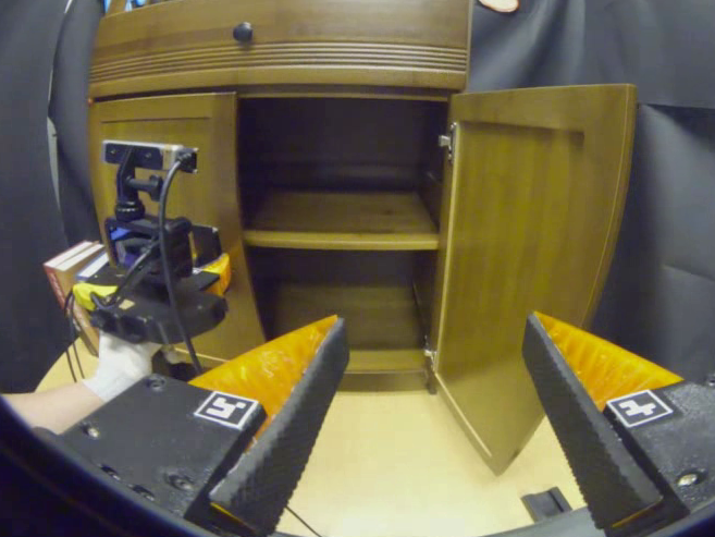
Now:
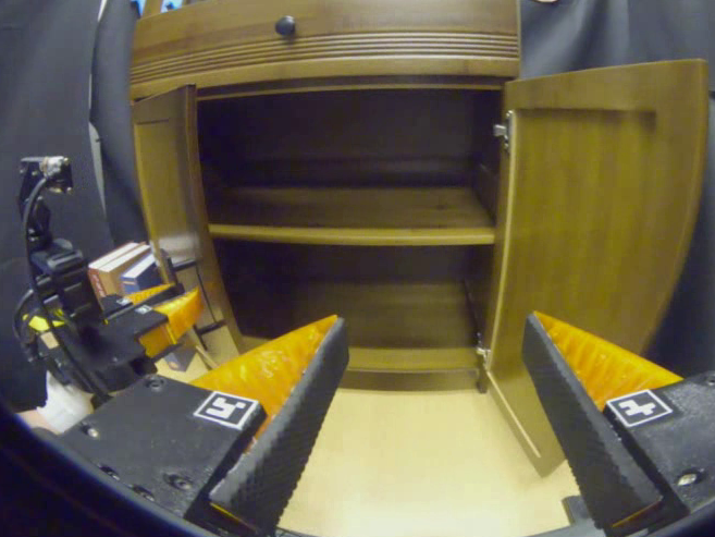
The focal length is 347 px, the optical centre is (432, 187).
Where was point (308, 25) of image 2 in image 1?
[265, 32]
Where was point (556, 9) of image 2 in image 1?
[514, 19]
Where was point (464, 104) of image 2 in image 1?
[415, 112]
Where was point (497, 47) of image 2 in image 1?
[447, 60]
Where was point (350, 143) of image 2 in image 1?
[301, 147]
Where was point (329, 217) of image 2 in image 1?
[278, 221]
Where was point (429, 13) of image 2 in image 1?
[383, 24]
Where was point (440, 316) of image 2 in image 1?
[389, 319]
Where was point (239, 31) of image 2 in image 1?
[198, 34]
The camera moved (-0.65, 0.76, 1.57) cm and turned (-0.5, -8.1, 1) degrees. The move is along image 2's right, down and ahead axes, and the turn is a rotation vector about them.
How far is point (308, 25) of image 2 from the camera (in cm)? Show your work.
In image 1: (265, 32)
Lens distortion: too large to triangulate
Depth ≈ 37.4 cm
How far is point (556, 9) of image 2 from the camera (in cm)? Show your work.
In image 1: (514, 19)
Lens distortion: too large to triangulate
Depth ≈ 90.2 cm
